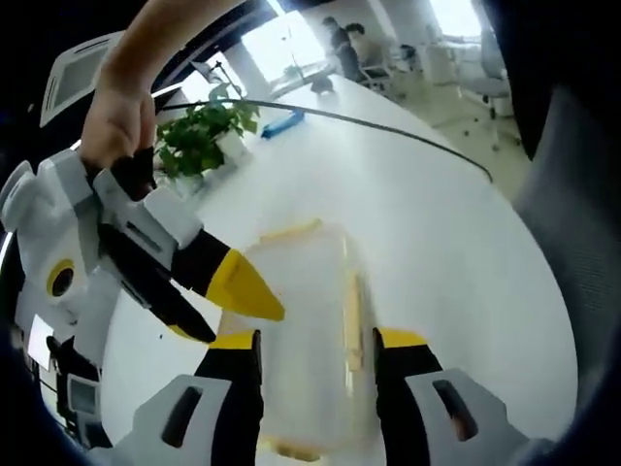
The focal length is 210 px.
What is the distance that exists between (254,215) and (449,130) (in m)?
1.954

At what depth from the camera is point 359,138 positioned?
15.25 inches

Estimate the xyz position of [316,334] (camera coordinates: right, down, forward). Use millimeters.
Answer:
(1, 99, 186)

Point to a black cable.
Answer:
[386,128]

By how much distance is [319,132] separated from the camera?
49.6 centimetres

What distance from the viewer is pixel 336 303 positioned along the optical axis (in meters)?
0.199

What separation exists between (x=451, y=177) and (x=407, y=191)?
71 mm

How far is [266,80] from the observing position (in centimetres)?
325.0

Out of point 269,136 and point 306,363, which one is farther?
point 269,136

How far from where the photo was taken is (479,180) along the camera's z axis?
0.663ft

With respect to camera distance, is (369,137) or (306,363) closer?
(306,363)

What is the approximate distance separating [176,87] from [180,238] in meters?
5.621

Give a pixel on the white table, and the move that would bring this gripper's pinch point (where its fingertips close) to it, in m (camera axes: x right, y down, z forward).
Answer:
(437, 243), offset (0.128, -0.041, 0.063)

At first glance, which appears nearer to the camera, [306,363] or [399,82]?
[306,363]

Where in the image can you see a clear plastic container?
(306, 320)

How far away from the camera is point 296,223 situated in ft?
0.986

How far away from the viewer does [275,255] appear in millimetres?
278

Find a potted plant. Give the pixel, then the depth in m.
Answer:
[199,136], 0.466 m

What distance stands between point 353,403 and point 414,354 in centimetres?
11.1

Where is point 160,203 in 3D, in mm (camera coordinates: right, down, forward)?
(-70, -14, 73)

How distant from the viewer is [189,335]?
12.7 cm
